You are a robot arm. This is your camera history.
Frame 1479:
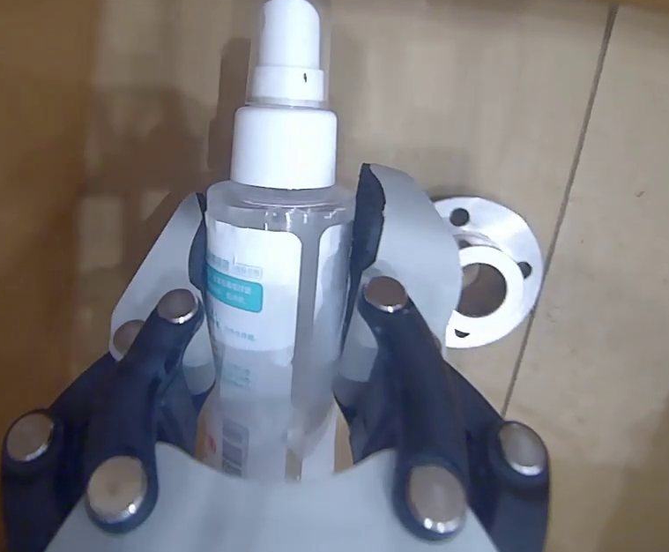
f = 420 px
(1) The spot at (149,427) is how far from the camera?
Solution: 7 cm
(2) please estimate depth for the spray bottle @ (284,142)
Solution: 10 cm
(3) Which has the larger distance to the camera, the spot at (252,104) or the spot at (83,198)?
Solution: The spot at (83,198)
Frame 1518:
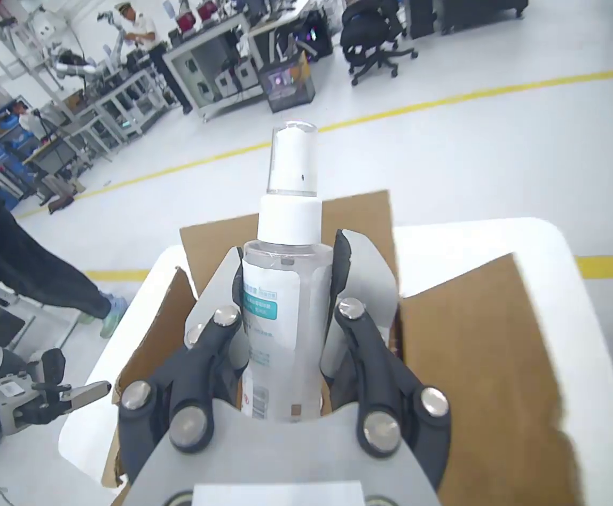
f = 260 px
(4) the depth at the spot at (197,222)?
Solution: 199 cm
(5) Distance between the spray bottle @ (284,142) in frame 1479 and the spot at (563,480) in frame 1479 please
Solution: 18 cm
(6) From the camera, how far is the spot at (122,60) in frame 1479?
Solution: 14 cm
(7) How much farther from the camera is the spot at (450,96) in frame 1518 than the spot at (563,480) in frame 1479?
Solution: 170 cm
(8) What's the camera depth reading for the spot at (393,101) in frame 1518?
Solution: 211 cm
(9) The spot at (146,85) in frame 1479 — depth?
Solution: 14 cm
